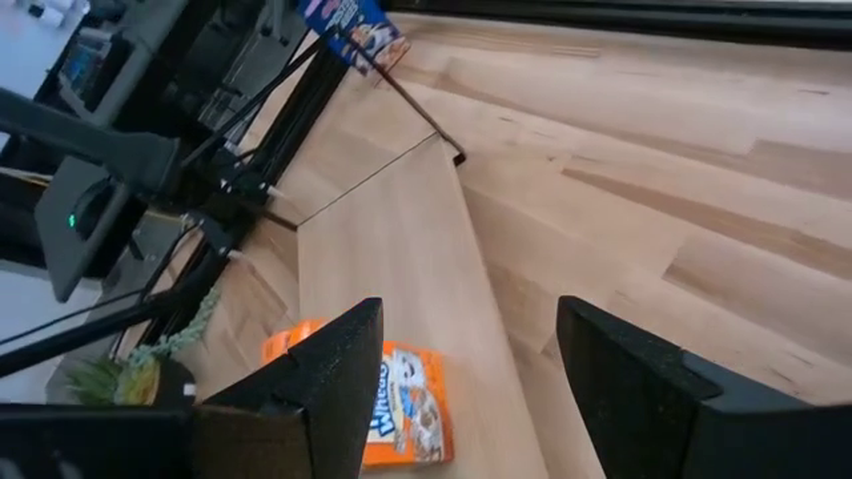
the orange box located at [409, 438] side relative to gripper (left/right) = left
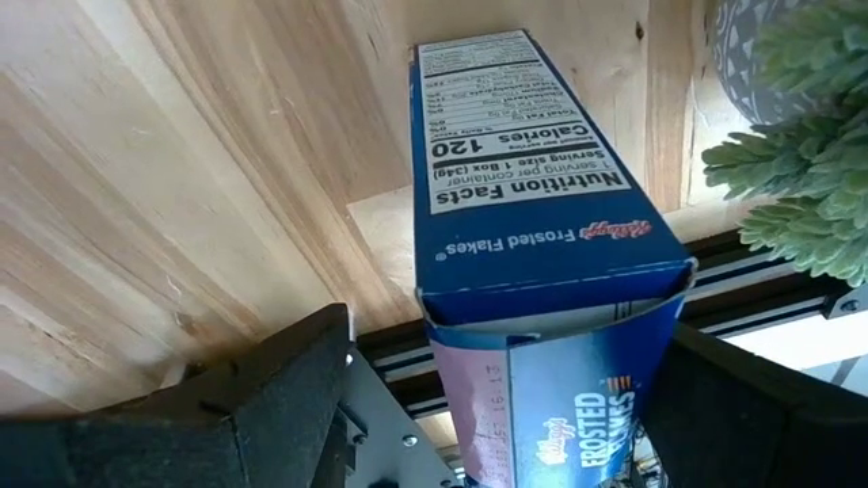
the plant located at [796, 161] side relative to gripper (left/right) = right
